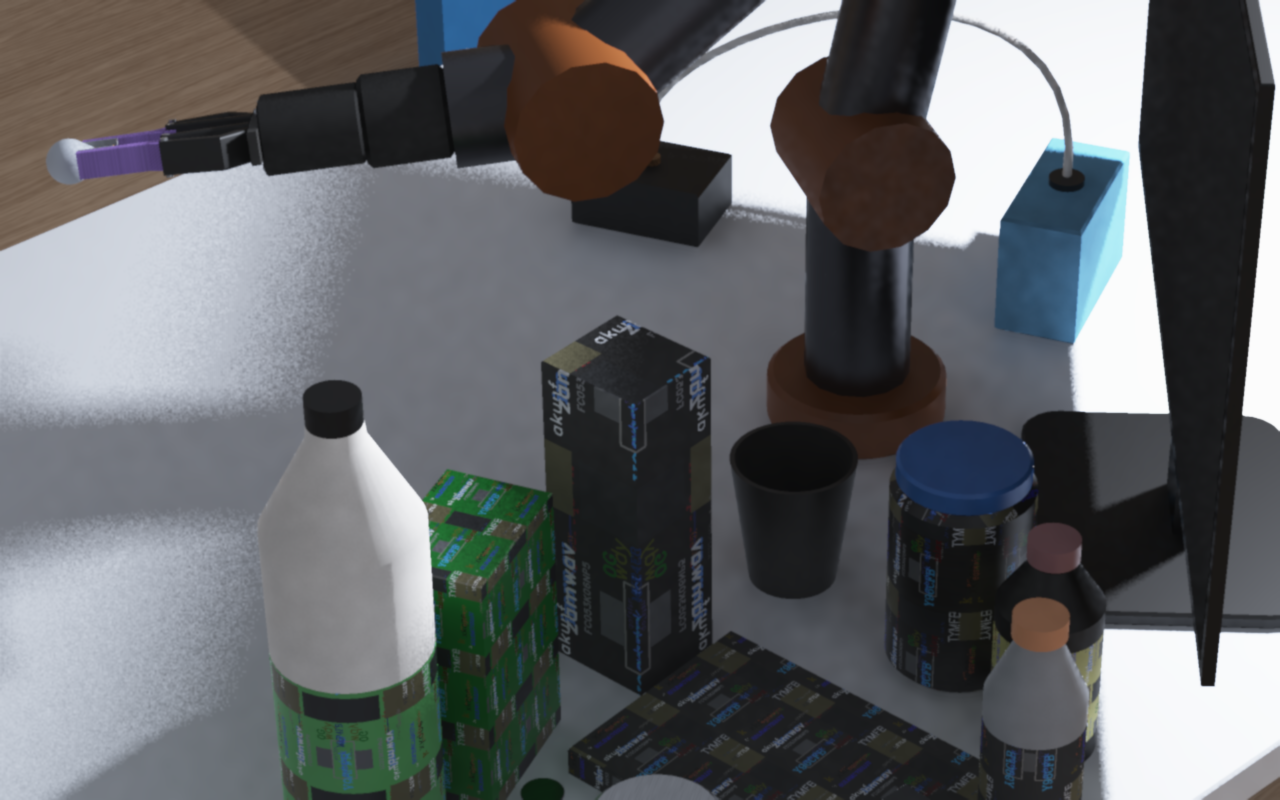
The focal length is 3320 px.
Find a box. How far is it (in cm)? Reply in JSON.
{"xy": [493, 629], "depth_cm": 181.2}
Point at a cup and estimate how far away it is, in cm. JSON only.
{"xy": [793, 505], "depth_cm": 198.6}
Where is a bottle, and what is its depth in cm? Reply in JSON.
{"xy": [350, 616], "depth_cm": 169.4}
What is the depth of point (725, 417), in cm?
220.5
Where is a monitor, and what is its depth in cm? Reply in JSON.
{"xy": [1202, 355], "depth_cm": 182.0}
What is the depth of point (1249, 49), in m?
1.64
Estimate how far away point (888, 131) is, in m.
2.04
